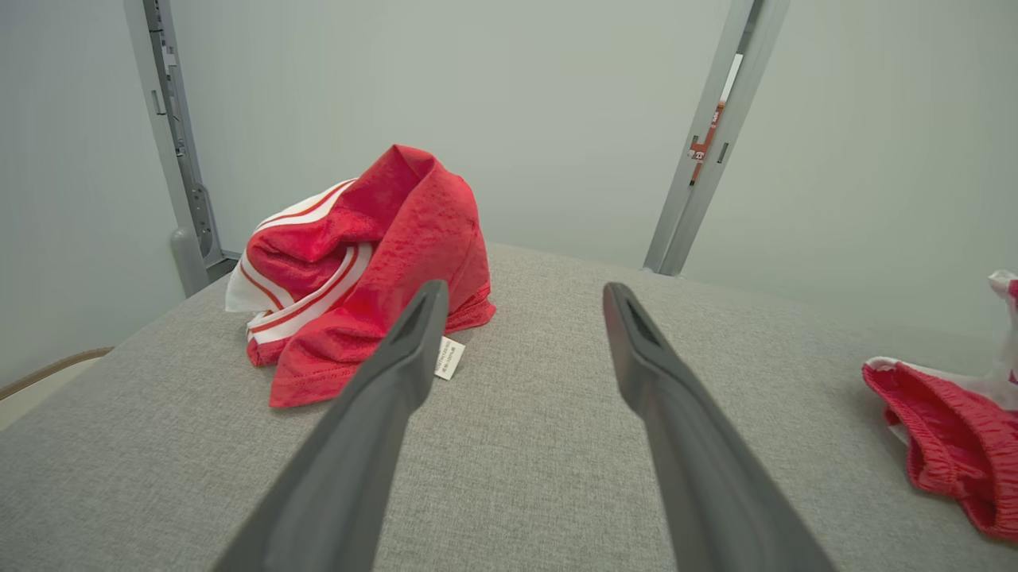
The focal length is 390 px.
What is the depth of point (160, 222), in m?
0.596
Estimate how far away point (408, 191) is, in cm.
24.6
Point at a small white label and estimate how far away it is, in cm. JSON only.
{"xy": [457, 346], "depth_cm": 26.9}
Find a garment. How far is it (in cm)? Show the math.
Pixel: (340, 259)
Edges: (247, 327), (477, 216)
Apparent size = √((477 − 247)² + (327 − 216)²) = 255 px
Real size ≈ 16.4 cm
Distance = focal length × real size / apparent size = 390 × 16.4 / 255 = 25.1 cm
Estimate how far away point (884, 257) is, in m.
0.703
